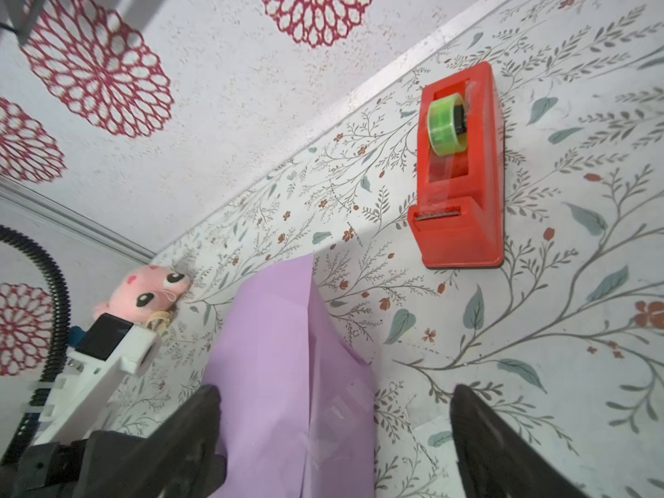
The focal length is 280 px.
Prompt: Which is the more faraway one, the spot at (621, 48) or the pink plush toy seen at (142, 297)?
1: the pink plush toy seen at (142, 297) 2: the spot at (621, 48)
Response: 1

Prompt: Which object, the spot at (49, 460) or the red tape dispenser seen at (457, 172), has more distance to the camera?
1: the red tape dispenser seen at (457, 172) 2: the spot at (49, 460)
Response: 1

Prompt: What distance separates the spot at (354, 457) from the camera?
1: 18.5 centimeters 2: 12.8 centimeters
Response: 1

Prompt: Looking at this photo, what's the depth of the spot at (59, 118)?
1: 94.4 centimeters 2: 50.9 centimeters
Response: 2

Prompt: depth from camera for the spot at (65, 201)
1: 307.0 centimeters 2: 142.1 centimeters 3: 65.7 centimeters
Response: 3

